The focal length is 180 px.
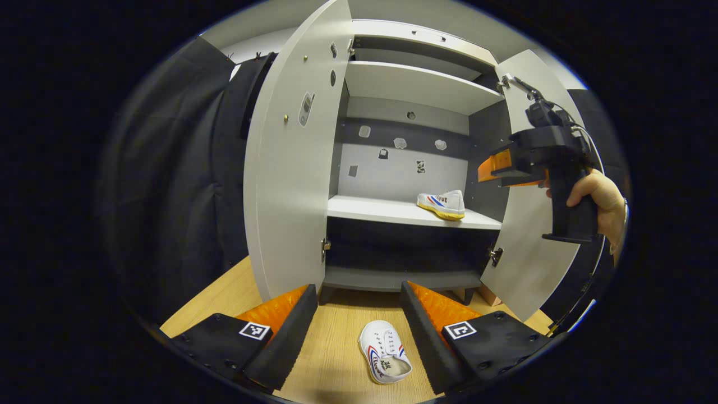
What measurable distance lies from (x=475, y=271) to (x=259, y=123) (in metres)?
0.649

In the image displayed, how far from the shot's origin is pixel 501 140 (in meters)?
0.389

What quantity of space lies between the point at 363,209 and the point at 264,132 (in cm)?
35.3

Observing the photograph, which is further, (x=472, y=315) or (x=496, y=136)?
(x=496, y=136)

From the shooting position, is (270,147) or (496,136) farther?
(496,136)

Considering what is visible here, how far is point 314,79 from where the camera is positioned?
18.2cm

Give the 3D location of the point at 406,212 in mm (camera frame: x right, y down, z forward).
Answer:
(126, 23, 456)

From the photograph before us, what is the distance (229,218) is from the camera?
810 mm

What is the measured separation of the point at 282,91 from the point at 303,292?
0.206 m

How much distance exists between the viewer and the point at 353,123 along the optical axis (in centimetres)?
62.4

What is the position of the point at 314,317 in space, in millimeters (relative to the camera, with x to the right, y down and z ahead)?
(-120, 351, 391)

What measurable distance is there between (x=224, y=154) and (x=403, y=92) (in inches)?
36.76

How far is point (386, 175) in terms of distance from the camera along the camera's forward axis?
66.3 cm

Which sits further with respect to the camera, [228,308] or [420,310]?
[228,308]

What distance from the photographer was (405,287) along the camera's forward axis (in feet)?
0.438

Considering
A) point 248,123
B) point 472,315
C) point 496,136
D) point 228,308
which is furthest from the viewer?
point 248,123

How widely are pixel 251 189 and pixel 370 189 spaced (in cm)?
56.8

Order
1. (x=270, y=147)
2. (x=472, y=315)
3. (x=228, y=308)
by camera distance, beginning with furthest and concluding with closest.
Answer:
(x=228, y=308) > (x=270, y=147) > (x=472, y=315)

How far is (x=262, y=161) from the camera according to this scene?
130 mm

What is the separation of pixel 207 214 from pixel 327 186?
2.686 ft

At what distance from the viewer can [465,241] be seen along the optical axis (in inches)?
22.57

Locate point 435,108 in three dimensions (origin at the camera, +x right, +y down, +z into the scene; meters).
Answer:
(0.319, -0.453, 0.588)

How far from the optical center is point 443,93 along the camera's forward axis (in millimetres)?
449
